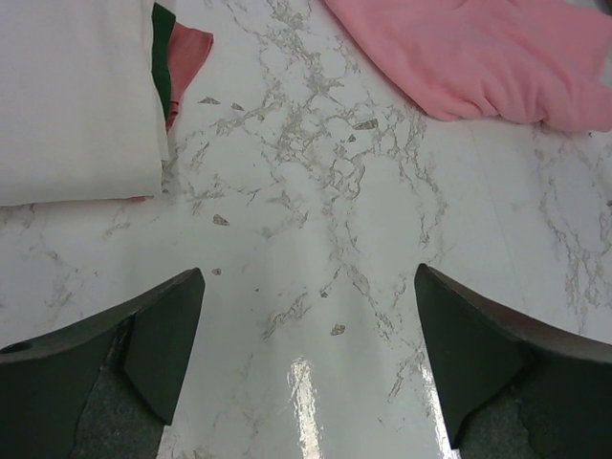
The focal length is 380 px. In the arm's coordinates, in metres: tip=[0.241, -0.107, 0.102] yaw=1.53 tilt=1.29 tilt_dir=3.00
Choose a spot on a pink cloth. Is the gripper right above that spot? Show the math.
Pink cloth: at (523, 61)
Where the gripper would land: (259, 316)
Error right in the image: about 0.224 m
Error up in the image: about 0.235 m
Image right, in the arm's axes = (cos(yaw), sin(yaw)) = (cos(1.53), sin(1.53)) = (0.041, 0.999)
Image up, in the arm's axes = (-sin(yaw), cos(yaw)) = (-0.999, 0.041)
Move = error right * image right + error up * image up = 0.224 * (0.041, 0.999) + 0.235 * (-0.999, 0.041) = (-0.226, 0.233) m
New position = tip + move = (0.241, -0.107) + (-0.226, 0.233) = (0.015, 0.126) m
Length of the move = sqrt((-0.226)^2 + 0.233^2) = 0.325 m
Lined up (within 0.02 m)? 0.325 >= 0.02, so no
